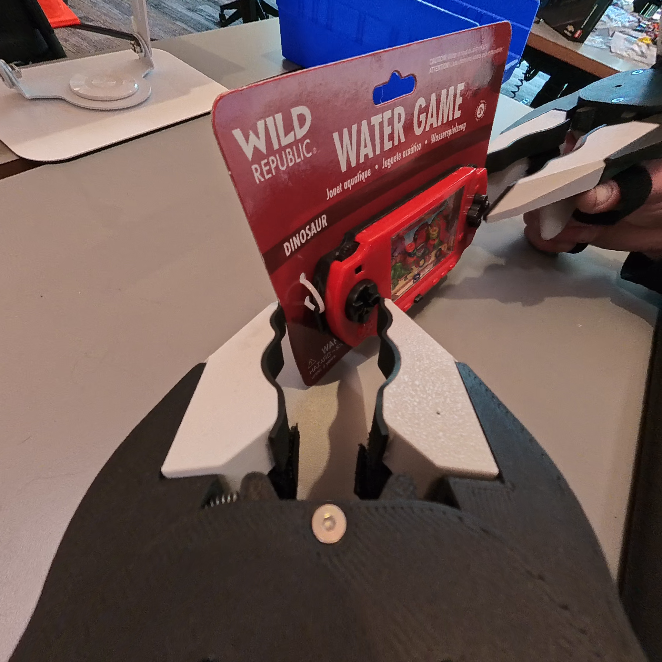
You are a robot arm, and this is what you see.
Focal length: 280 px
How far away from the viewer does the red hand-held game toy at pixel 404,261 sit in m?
I'd say 0.156 m.
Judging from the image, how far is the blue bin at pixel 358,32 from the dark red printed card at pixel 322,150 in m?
It comes to 0.365 m.
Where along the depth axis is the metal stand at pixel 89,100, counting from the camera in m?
Estimated at 0.282 m.
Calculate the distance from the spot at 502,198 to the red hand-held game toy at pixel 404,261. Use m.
Roughly 0.084 m.
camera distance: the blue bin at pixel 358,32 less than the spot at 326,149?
Nope.
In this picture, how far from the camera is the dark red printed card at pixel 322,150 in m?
Approximately 0.108 m.
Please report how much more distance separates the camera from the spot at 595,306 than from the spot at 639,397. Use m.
The spot at 595,306 sits 0.042 m further back.
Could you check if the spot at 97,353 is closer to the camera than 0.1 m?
Nope.
